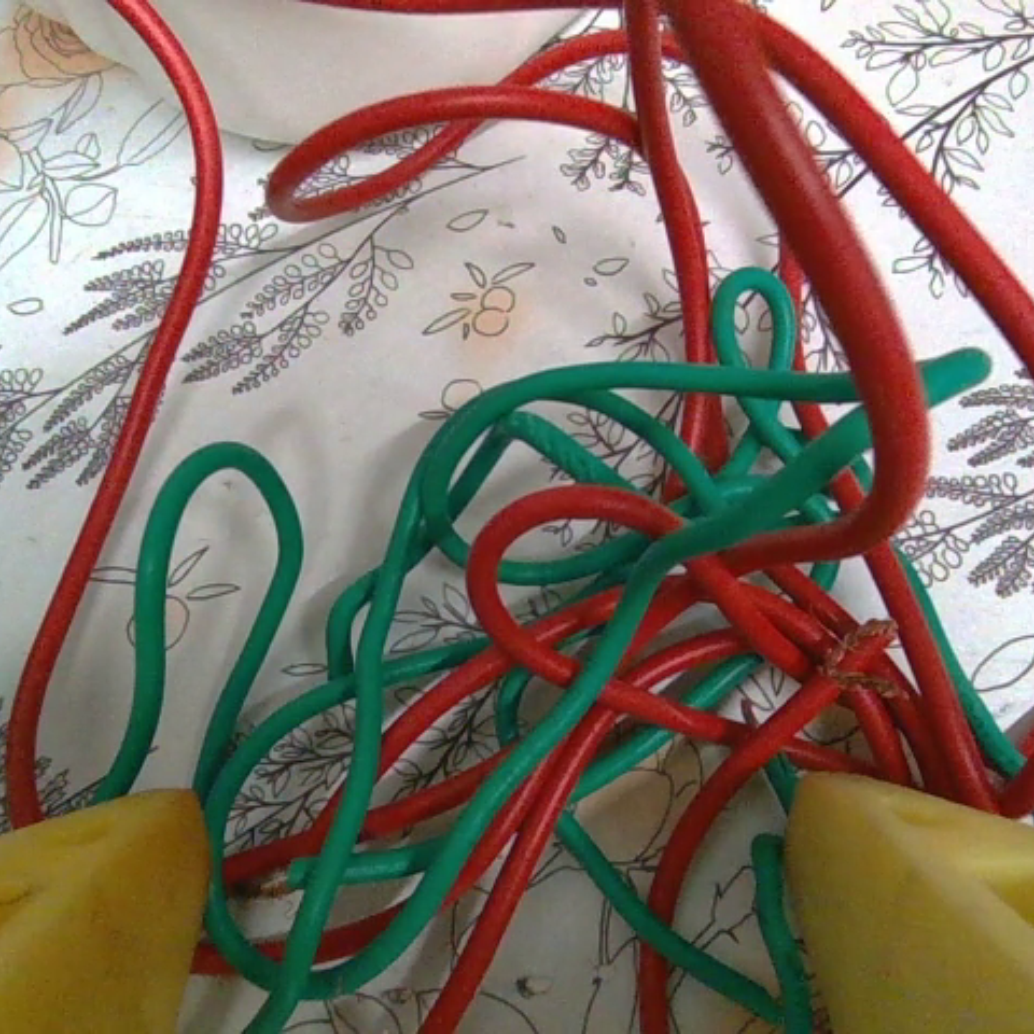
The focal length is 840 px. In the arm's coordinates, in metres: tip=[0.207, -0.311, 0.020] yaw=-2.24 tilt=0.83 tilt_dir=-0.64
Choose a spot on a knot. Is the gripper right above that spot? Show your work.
Knot: pixel (487, 916)
Spot straight below the gripper: (499, 825)
Offset right in the image ≈ -0.001 m
Offset up in the image ≈ -0.008 m
Image right, in the arm's axes = (cos(yaw), sin(yaw)) = (cos(-2.24), sin(-2.24)) = (-0.620, -0.784)
Image up, in the arm's axes = (-sin(yaw), cos(yaw)) = (0.784, -0.620)
Move = offset right · image right + offset up · image up = -0.001 · (-0.620, -0.784) + (-0.008) · (0.784, -0.620) = (-0.006, 0.006) m
Goal = tip + move = (0.207, -0.311) + (-0.006, 0.006) = (0.201, -0.305) m
Distance to move = √((-0.006)² + 0.006²) = 0.008 m
Lined up (within 0.02 m)? 0.008 < 0.02, so yes
